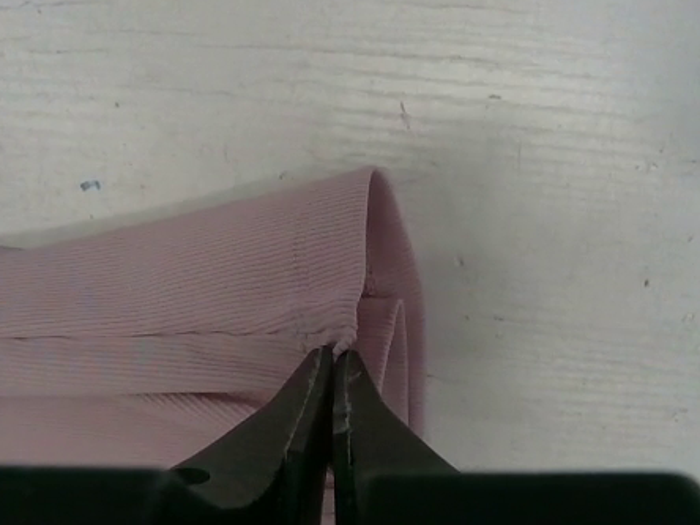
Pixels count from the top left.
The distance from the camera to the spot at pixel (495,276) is 18 centimeters.
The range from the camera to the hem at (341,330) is 17 centimeters.
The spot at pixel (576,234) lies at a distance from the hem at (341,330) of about 7 centimeters.
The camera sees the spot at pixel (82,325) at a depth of 19 centimeters.
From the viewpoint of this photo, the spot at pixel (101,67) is 20 centimeters away.
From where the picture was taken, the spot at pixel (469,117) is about 18 centimeters away.
